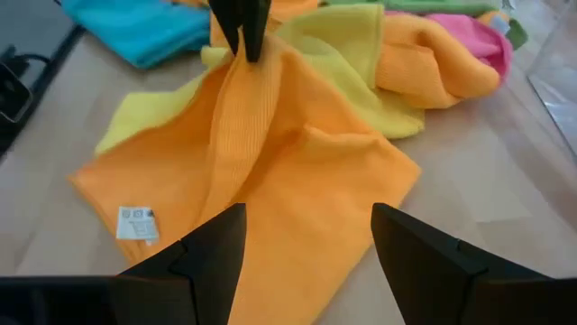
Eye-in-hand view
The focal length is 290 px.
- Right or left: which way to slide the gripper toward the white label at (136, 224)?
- Left
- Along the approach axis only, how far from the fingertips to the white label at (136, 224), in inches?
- 2.9 in
